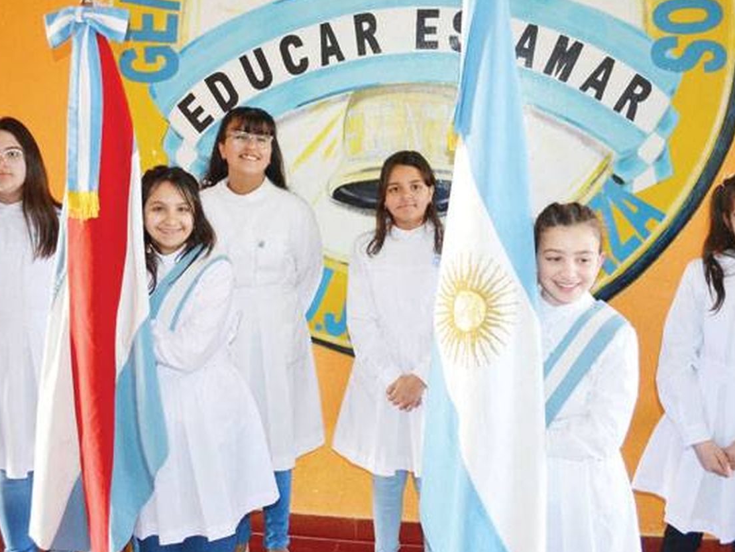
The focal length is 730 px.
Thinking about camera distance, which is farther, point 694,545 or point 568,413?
point 694,545

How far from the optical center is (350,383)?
94.9 inches

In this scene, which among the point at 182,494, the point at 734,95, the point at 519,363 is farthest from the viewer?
the point at 734,95

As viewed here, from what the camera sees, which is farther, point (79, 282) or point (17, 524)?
point (17, 524)

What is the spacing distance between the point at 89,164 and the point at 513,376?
103 cm

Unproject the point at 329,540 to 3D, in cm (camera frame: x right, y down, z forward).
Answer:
(-15, 103, 287)

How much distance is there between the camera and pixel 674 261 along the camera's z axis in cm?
258

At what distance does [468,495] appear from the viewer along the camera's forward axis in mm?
1541

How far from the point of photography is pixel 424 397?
2.21 m

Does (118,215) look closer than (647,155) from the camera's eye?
Yes

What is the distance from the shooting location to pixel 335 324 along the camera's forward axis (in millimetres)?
2792

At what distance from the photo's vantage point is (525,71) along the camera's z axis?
2563mm

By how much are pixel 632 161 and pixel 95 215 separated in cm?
178

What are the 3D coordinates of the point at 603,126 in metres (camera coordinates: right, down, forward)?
(0.81, -0.51, 2.53)

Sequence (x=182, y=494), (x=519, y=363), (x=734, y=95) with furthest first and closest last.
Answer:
1. (x=734, y=95)
2. (x=182, y=494)
3. (x=519, y=363)

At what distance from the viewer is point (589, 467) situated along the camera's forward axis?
169 centimetres

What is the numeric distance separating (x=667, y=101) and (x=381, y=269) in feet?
3.71

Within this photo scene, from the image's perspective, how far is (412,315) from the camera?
226 cm

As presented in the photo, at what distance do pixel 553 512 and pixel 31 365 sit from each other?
5.42 ft

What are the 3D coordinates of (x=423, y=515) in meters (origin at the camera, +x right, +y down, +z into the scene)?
(0.13, 0.55, 1.69)

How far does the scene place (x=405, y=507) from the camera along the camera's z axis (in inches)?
111

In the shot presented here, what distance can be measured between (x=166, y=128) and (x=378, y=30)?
2.87ft

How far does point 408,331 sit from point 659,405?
1065 mm
